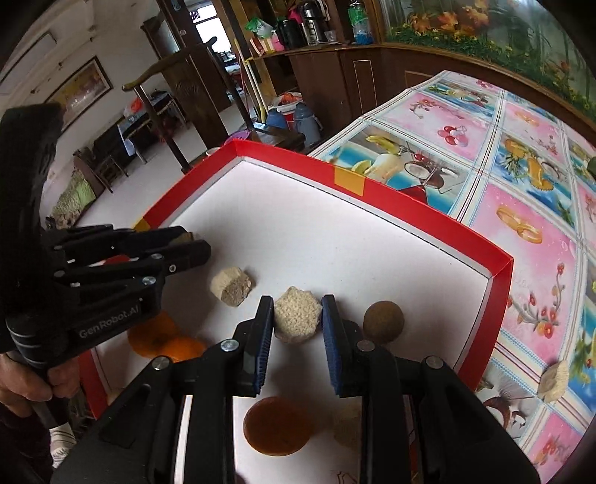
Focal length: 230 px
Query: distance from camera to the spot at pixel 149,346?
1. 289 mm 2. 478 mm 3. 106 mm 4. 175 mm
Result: 3. 106 mm
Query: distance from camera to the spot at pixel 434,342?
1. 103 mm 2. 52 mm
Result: 1. 103 mm
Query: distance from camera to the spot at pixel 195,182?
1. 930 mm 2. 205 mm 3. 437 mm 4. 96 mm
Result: 2. 205 mm
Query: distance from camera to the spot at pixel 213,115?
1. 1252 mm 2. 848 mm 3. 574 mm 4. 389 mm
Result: 2. 848 mm
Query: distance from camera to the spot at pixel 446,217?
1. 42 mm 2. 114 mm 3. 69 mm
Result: 2. 114 mm
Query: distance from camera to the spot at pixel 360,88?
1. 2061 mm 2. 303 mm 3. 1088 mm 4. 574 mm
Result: 3. 1088 mm
